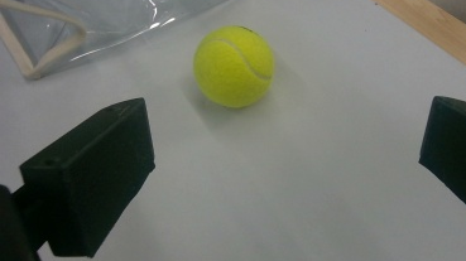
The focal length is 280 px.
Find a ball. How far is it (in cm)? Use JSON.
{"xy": [234, 67], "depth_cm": 20.3}
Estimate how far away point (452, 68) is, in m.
0.29
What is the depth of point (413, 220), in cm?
20.7
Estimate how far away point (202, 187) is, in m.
0.21
